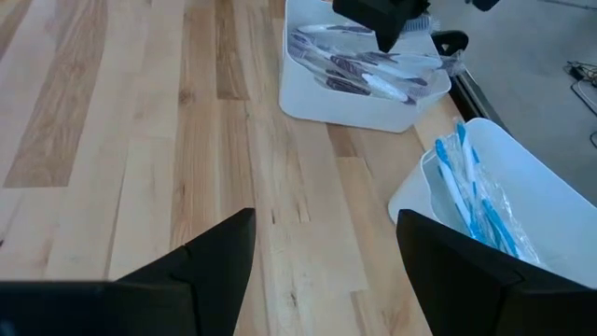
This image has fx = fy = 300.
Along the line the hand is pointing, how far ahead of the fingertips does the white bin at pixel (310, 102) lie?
25.8cm
